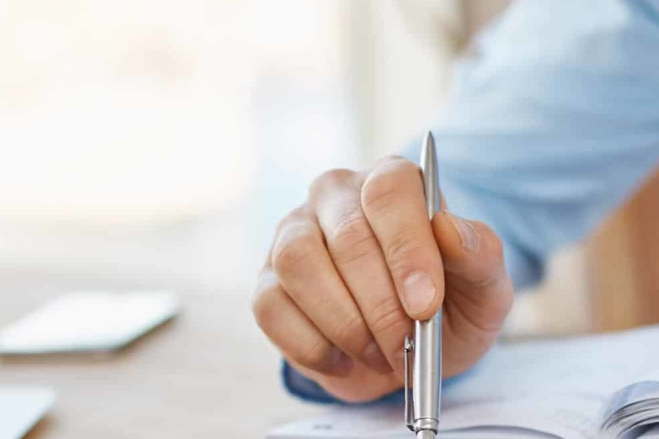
which farther the silver ballpoint pen or the white smartphone on desk = The white smartphone on desk.
the pen clip max extent = 3.8 centimetres.
